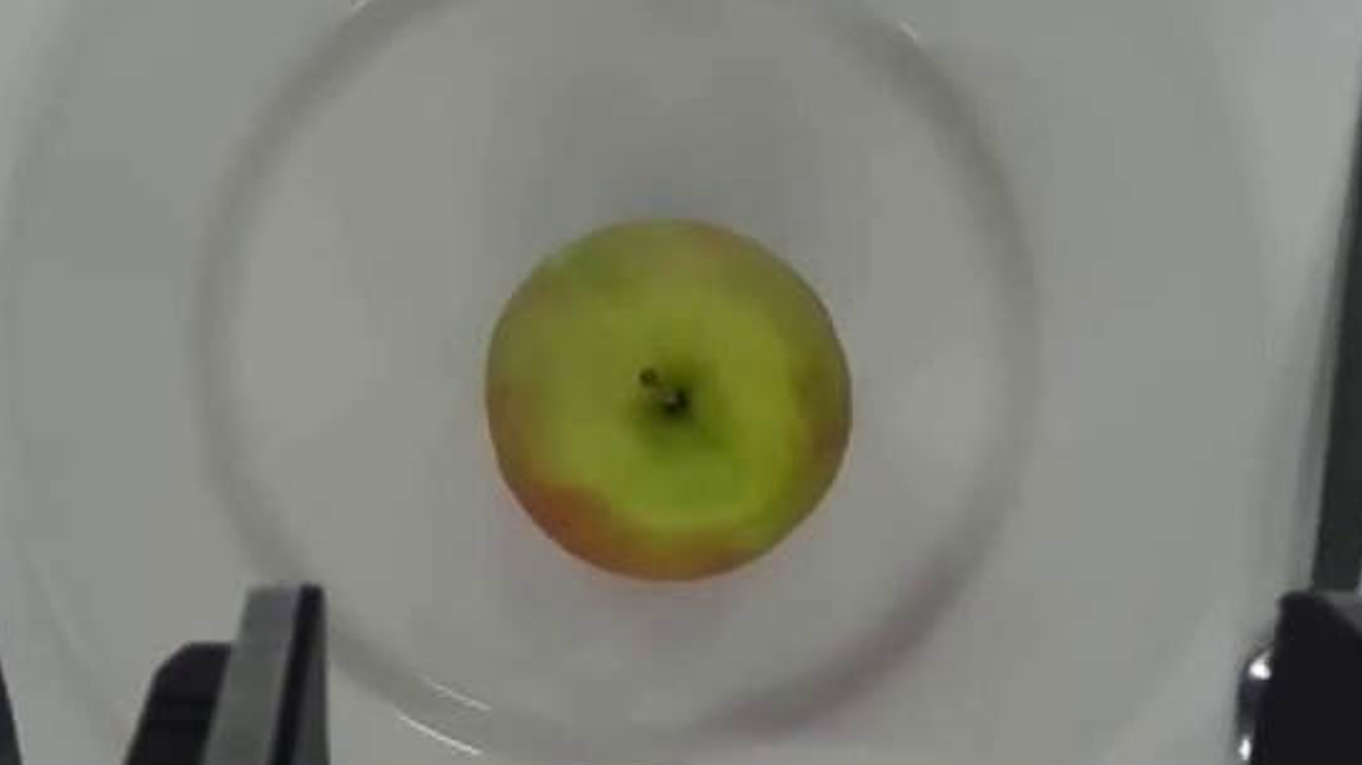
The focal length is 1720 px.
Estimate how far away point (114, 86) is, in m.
0.351
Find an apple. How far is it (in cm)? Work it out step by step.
Position in the image: (665, 367)
Edges: (485, 400), (849, 400)
Span in the image = 849 - 485 = 364 px
True span ~ 6.5 cm
Distance = focal length * true span / span in the image = 1720 * 6.5 / 364 = 30.7 cm
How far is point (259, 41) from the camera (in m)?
0.352
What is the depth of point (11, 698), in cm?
38.8
